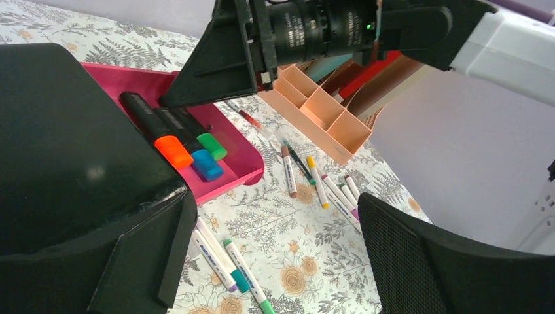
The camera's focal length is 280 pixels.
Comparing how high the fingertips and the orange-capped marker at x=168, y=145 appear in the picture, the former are lower.
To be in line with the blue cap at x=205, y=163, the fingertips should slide 0.08m to the left.
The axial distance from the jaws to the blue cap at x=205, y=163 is 0.10m.
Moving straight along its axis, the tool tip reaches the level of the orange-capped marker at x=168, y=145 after 0.11m.
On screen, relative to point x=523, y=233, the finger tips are higher.
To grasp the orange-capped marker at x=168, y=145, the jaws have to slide left.
